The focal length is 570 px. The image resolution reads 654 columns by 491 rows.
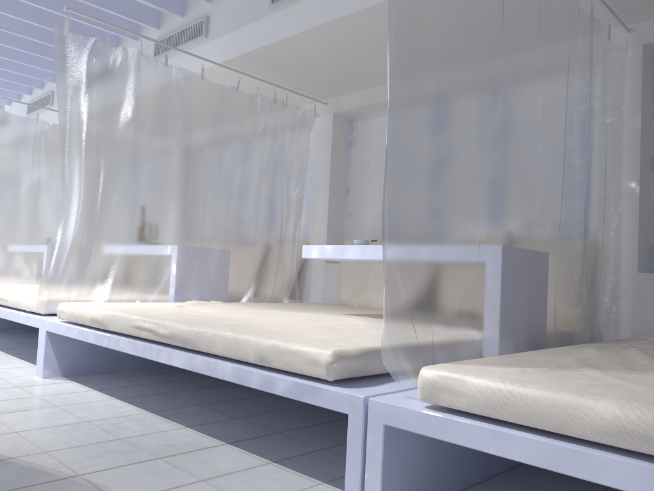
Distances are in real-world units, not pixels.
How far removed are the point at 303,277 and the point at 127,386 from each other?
196cm

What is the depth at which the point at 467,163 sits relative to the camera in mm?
1780

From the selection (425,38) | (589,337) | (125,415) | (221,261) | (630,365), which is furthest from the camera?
(221,261)

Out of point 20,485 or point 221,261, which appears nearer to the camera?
point 20,485

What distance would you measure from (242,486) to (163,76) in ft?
8.81

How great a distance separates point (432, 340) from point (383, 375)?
0.85 feet

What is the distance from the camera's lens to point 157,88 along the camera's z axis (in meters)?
3.48

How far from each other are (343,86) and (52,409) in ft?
9.49

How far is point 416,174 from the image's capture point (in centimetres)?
161

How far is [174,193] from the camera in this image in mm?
3523

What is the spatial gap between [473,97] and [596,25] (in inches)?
48.8

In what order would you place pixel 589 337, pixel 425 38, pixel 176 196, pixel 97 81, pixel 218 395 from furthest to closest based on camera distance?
pixel 176 196 → pixel 97 81 → pixel 218 395 → pixel 589 337 → pixel 425 38

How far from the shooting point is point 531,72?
210 centimetres

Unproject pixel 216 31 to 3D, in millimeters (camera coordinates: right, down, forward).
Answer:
(-760, -1465, 3895)

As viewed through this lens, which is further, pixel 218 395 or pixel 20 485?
pixel 218 395

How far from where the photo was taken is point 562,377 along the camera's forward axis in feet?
4.17

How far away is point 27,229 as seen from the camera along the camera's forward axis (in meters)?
5.00

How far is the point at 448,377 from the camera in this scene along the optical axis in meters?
1.31

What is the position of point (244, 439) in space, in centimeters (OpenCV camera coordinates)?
(-30, 70, 205)

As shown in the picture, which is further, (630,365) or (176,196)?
(176,196)

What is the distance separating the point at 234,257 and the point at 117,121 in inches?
45.0

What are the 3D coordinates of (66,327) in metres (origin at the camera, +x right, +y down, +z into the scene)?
(-1.26, 0.40, 2.75)

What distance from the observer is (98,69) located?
3196 millimetres
